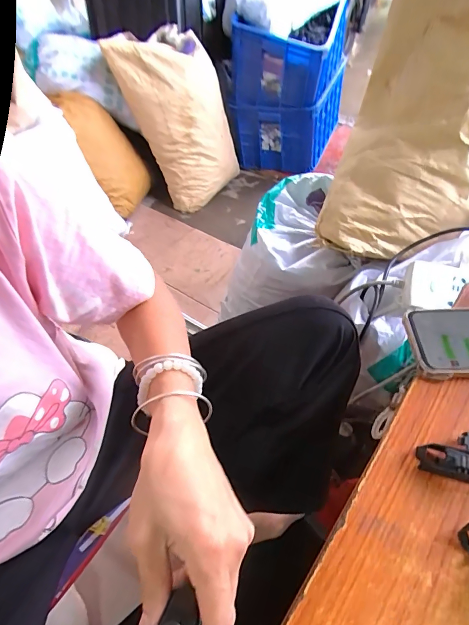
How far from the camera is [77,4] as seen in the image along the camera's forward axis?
1.95 m

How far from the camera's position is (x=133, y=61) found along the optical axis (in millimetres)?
1314

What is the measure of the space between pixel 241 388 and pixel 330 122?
1874 millimetres

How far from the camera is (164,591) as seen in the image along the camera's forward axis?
20.8 centimetres

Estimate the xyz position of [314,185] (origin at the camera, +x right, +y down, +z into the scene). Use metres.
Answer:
(0.174, -0.276, 0.809)

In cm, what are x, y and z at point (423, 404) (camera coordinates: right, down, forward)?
(17.4, 8.5, 34.4)

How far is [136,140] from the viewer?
1565 mm

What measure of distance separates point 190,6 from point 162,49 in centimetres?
18.2

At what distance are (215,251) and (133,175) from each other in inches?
20.60

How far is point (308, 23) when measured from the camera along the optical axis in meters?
1.37

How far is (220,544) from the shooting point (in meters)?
0.20

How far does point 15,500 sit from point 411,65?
2.767ft

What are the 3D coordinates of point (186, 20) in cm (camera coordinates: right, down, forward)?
(-18.4, -111.2, 141.6)

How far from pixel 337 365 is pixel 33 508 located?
32.1 cm

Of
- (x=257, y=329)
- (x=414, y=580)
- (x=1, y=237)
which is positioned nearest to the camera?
(x=1, y=237)

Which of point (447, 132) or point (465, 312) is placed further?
point (447, 132)

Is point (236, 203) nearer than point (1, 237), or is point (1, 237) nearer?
point (1, 237)

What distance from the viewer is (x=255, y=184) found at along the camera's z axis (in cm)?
171.7

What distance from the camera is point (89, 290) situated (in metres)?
0.30

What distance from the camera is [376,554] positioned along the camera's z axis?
0.887 feet

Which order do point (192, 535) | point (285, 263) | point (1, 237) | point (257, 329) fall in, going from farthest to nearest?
point (285, 263), point (257, 329), point (1, 237), point (192, 535)

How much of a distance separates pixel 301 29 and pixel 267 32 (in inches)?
5.47

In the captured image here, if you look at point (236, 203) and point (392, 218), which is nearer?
point (392, 218)
